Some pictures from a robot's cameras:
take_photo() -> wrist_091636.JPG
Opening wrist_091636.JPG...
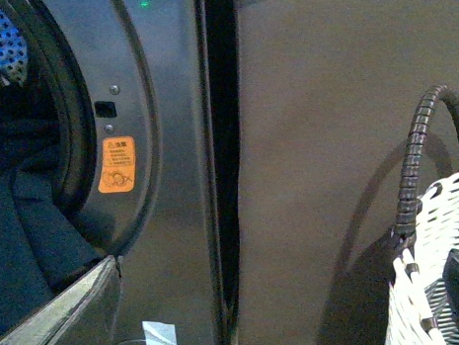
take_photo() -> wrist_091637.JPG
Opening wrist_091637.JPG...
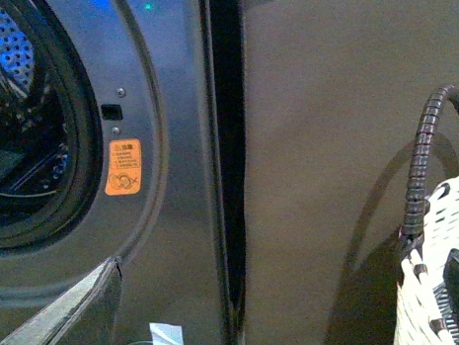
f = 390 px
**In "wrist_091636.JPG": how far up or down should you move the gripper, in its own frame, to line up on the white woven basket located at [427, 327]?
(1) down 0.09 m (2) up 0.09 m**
(1) down 0.09 m

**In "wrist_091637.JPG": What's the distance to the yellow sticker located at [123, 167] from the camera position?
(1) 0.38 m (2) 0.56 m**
(1) 0.38 m

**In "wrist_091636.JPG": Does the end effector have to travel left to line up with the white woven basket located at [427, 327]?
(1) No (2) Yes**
(1) No

